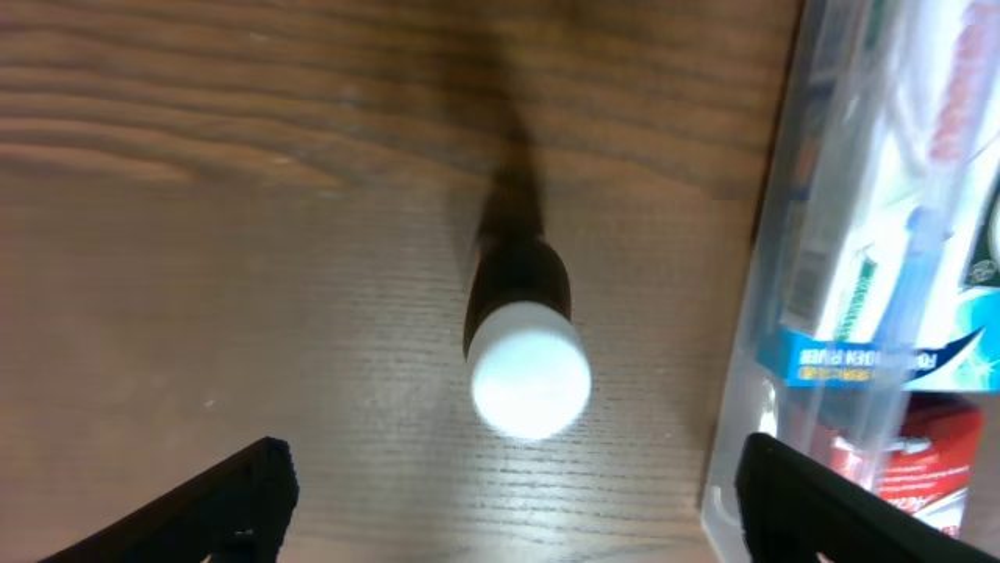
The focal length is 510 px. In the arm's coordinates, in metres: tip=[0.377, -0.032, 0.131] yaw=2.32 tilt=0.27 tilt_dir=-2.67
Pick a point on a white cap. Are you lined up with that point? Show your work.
White cap: pixel (528, 366)
Where the gripper would land: (492, 402)
Offset right in the image ~ 0.009 m
Offset up in the image ~ 0.008 m
Image right, in the arm's axes = (cos(yaw), sin(yaw)) = (cos(2.32), sin(2.32)) = (-0.681, 0.732)
Image up, in the arm's axes = (-sin(yaw), cos(yaw)) = (-0.732, -0.681)
Move = offset right * image right + offset up * image up = 0.009 * (-0.681, 0.732) + 0.008 * (-0.732, -0.681) = (-0.012, 0.001) m
Target = tip + move = (0.377, -0.032) + (-0.012, 0.001) = (0.365, -0.031) m
Distance to move = sqrt((-0.012)**2 + 0.001**2) = 0.012 m
Lined up (within 0.02 m)? 0.012 < 0.02, so yes
